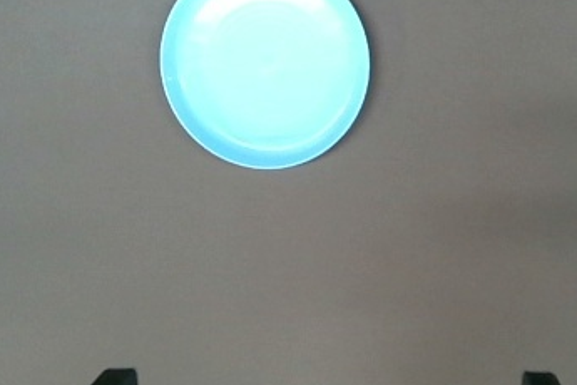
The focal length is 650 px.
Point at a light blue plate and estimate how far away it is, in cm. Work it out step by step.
Location: (261, 46)
Endpoints: (161, 61), (368, 61)
Size in pixels = 368 − 161 = 207 px
True size ≈ 18.4 cm
Distance from the camera = focal length × true size / size in pixels = 650 × 18.4 / 207 = 57.8 cm
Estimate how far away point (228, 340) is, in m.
0.642
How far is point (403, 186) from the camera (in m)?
0.599
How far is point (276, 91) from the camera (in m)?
0.584
